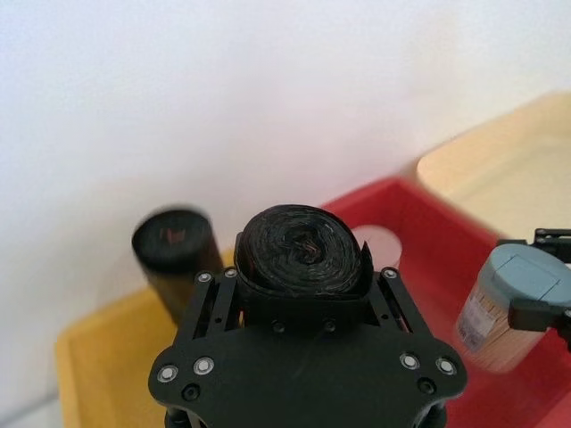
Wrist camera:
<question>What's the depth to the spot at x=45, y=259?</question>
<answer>Approx. 8.7 in.</answer>
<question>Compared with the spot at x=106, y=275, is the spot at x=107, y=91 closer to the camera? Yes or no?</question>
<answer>Yes.</answer>
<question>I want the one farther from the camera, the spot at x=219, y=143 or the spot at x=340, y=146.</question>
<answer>The spot at x=340, y=146.</answer>
